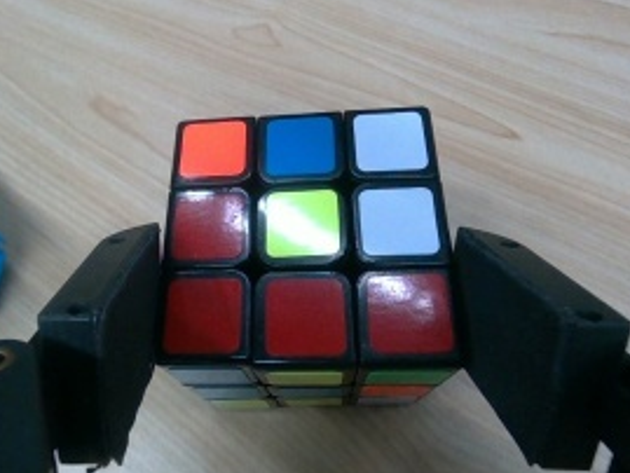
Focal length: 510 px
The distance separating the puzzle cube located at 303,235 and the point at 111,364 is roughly 3.9 cm.
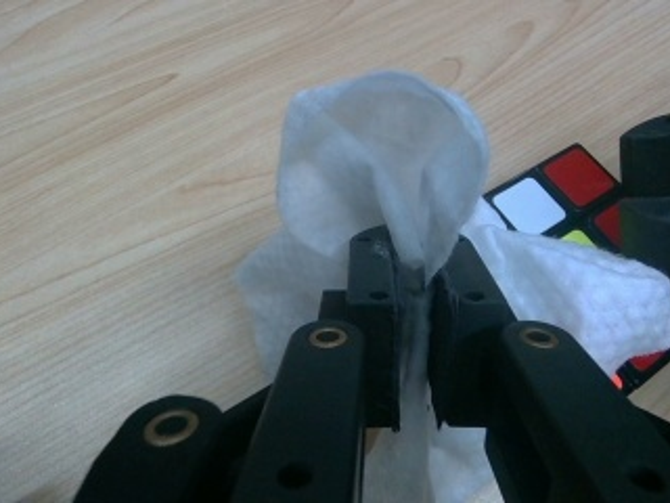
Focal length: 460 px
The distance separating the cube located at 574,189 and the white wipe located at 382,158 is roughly 5.9 cm.
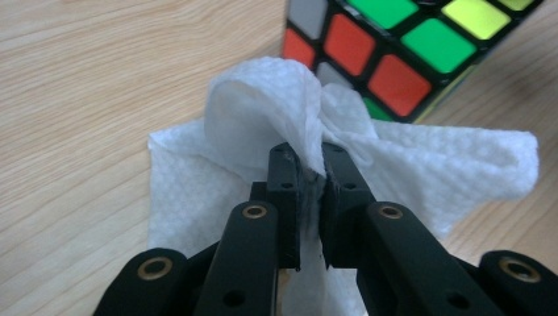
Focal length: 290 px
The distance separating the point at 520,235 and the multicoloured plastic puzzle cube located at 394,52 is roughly 9.0 cm.
